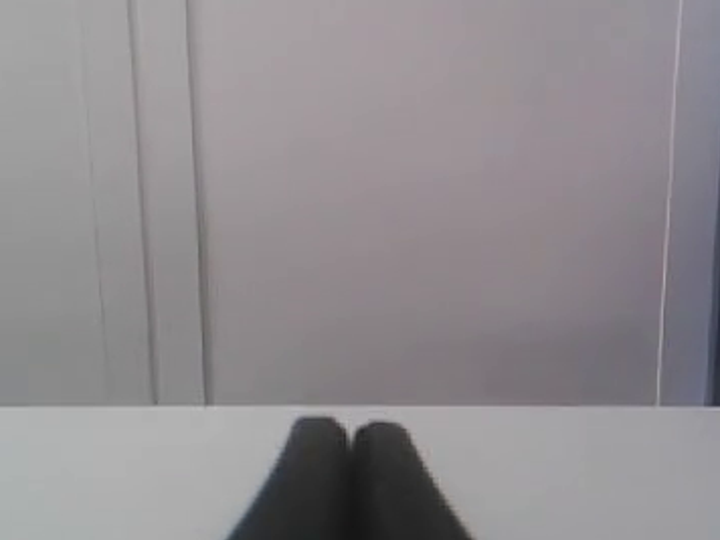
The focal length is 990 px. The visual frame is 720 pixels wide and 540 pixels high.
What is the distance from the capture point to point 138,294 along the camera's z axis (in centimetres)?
103.5

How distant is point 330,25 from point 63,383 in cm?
47.1

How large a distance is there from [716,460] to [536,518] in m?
0.139

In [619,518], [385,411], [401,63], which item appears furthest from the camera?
[401,63]

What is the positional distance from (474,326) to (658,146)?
253 millimetres

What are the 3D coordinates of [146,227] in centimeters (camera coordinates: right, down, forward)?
(-21.8, -4.4, 101.6)

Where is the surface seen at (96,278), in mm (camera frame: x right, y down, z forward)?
(-273, 8, 1032)

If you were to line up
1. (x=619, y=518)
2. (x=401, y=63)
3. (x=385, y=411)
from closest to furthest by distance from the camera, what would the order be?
1. (x=619, y=518)
2. (x=385, y=411)
3. (x=401, y=63)

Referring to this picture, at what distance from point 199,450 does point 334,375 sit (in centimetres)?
37.9

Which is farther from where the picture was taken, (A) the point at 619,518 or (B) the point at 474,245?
(B) the point at 474,245

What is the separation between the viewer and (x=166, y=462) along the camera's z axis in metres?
0.662

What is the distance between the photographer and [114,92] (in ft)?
3.226

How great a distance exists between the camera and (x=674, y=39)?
0.948 meters

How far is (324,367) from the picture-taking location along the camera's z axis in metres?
1.045

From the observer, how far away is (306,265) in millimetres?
1014

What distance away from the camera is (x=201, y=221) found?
3.314 feet

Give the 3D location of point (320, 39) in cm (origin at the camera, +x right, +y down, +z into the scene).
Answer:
(-3.9, -22.5, 96.4)

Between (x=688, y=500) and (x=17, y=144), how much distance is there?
2.359 feet

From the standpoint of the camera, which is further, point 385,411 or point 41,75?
point 41,75

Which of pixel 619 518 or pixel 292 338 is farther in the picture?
pixel 292 338

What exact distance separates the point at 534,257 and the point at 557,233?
33 mm

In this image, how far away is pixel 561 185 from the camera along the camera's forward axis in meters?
0.984

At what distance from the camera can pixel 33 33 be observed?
0.972 meters
